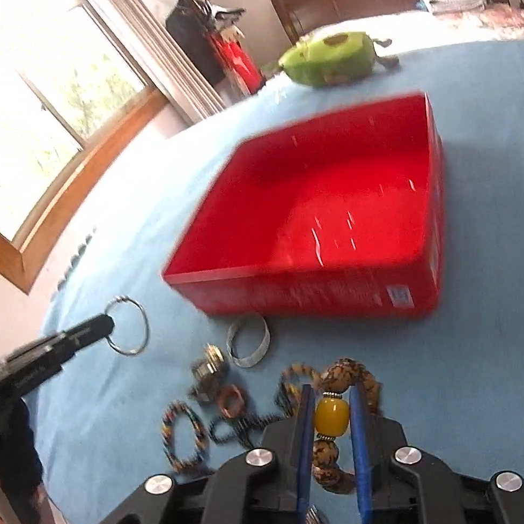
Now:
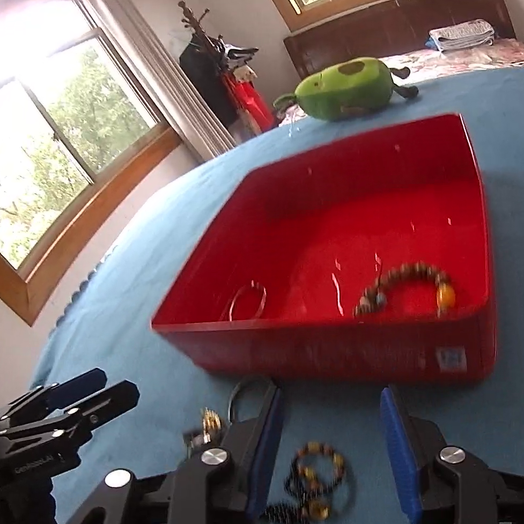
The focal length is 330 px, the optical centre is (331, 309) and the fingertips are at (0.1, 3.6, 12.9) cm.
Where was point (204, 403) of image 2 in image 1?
[206, 340]
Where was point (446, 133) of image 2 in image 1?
[413, 110]
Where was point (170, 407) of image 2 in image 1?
[176, 347]
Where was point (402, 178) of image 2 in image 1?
[375, 146]
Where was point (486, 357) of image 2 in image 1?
[428, 295]
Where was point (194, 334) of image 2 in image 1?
[196, 283]
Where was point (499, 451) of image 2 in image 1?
[440, 371]
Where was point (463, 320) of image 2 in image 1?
[408, 264]
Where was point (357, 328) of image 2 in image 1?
[329, 272]
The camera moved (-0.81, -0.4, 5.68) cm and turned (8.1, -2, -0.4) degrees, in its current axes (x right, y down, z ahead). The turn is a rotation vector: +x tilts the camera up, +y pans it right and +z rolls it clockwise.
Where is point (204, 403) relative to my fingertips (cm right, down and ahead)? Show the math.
Match in image 1: (206, 340)
Lens distortion: too large to triangulate
Depth by eye ≈ 25.8 cm
Right of the camera ≈ -10.8 cm
Down from the camera ≈ 8.0 cm
From the fingertips = (right, down, depth) − fingertips = (-10.8, 8.0, 25.8) − (0.1, 3.6, 12.9) = (-10.9, 4.4, 12.9) cm
If I closed now, would that point be between the fingertips? no
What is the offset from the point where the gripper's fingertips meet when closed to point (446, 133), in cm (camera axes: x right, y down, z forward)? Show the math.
Match in image 1: (413, 110)
Lens distortion: too large to triangulate
Depth by eye ≈ 26.6 cm
Right of the camera ≈ 10.9 cm
Down from the camera ≈ -16.6 cm
From the fingertips = (right, down, depth) − fingertips = (10.9, -16.6, 26.6) − (0.1, 3.6, 12.9) = (10.8, -20.2, 13.7) cm
If I closed now, would that point be between the fingertips? no
